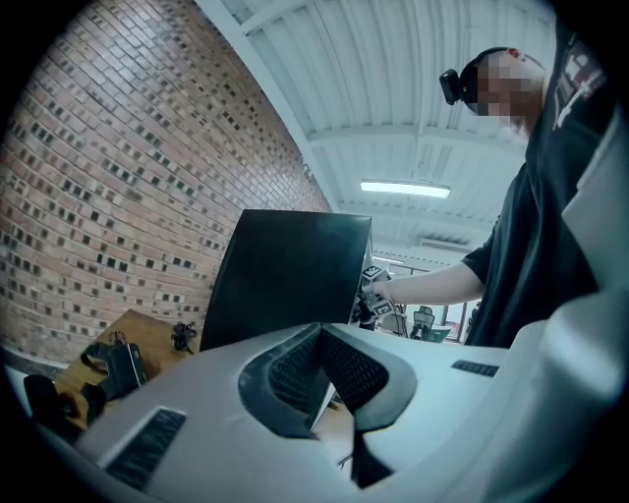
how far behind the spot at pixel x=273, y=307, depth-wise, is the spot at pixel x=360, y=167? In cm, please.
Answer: around 171 cm
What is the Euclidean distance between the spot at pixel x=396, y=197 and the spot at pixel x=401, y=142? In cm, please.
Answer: around 108 cm
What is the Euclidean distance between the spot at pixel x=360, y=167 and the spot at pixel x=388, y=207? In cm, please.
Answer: around 109 cm
